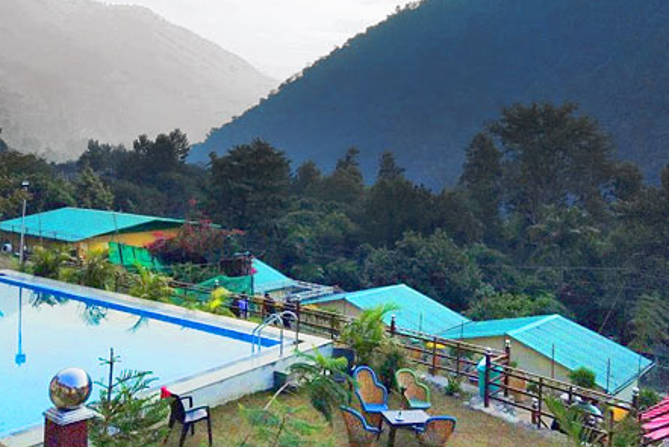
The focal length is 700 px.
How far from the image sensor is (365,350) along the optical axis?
10.3 metres

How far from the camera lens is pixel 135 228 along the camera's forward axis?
29.9 m

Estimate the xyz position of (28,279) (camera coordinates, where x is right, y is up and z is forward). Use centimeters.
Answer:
(-751, -137, 1737)

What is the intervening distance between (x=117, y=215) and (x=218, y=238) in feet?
24.1

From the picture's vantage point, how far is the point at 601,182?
54.3m

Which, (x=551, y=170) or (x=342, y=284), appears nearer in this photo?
(x=342, y=284)

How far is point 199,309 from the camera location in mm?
14042

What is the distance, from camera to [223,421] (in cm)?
882

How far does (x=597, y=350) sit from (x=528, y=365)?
3013 mm

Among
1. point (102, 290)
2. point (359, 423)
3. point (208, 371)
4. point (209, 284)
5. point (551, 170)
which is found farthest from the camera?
point (551, 170)

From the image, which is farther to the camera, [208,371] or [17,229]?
[17,229]

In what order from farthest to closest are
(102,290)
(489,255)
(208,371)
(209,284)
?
(489,255) > (209,284) > (102,290) > (208,371)

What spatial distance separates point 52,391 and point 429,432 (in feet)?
16.9

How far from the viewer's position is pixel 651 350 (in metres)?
29.8

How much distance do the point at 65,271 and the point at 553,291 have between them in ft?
84.1

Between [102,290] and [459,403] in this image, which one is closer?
[459,403]

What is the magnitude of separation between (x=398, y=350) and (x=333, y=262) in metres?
26.8

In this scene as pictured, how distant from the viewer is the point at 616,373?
732 inches

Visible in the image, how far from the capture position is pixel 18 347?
43.4 ft

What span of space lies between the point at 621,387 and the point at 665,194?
26.7 m

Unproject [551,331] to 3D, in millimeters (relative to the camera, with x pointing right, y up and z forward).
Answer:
(5912, -2924, 18890)

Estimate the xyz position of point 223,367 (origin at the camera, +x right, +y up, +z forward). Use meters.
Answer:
(-1.56, -2.01, 9.86)

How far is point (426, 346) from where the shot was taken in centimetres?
1445
